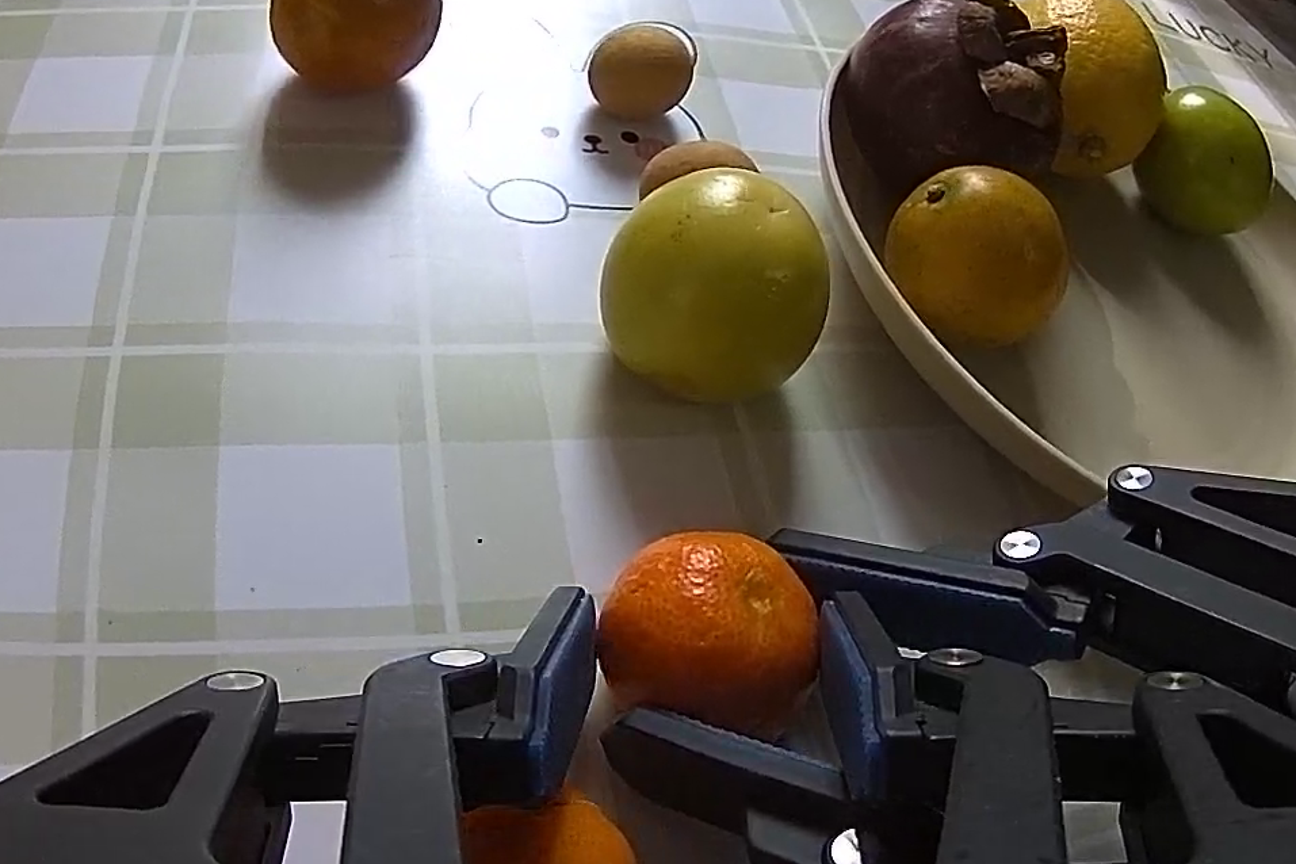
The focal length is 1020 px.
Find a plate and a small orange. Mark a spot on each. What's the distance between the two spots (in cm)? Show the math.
Plate: at (1238, 328), depth ≈ 28.1 cm
Small orange: at (710, 619), depth ≈ 14.4 cm
Difference across the image ≈ 17.1 cm
Depth difference = 28.1 - 14.4 = 13.7 cm
Total distance = √(difference across the image² + depth difference²) = √(17.1² + 13.7²) = 21.9 cm
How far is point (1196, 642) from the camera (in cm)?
14.2
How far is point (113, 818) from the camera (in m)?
0.064
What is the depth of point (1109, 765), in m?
0.092
